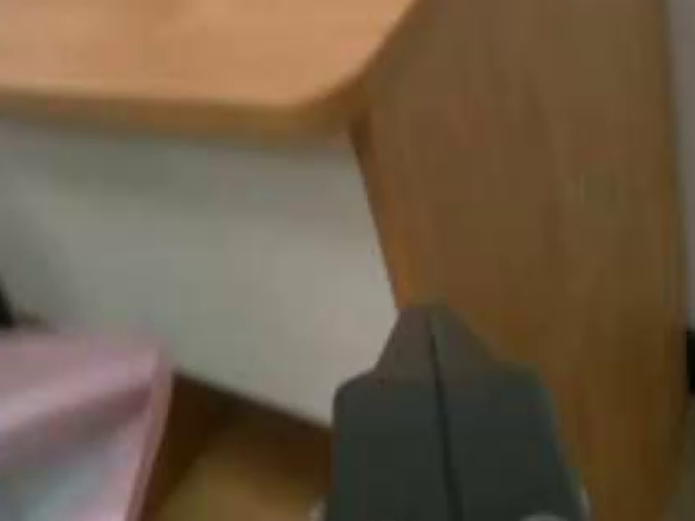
### Need the camera-distance difference: the spot at x=27, y=157 minus the spot at x=348, y=187.
[a] 7.4 inches [b] 3.8 inches [c] 5.3 inches [d] 2.7 inches
[c]

### Which lies at a shorter distance from the camera: the spot at x=278, y=450 or the spot at x=571, y=59?
[a] the spot at x=571, y=59 [b] the spot at x=278, y=450
[a]

### From the camera's viewpoint, is the spot at x=634, y=228 closer in than the spot at x=529, y=30?
[a] Yes [b] No
[b]

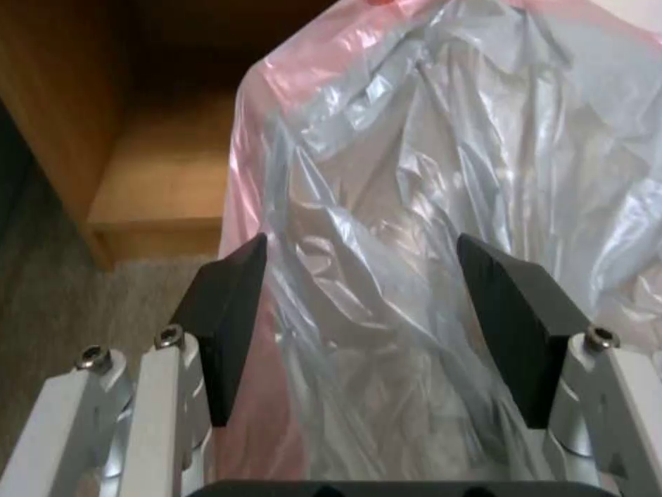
### From the camera's viewpoint, is the spot at x=46, y=254 closer in than the spot at x=22, y=360?
[a] Yes [b] No
[b]

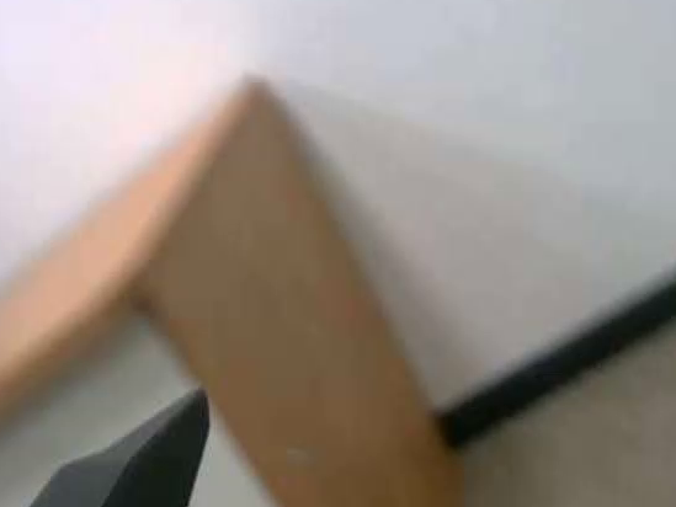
### From the camera's viewpoint, is the spot at x=42, y=15 closer in than the spot at x=309, y=393?
[a] Yes [b] No
[b]

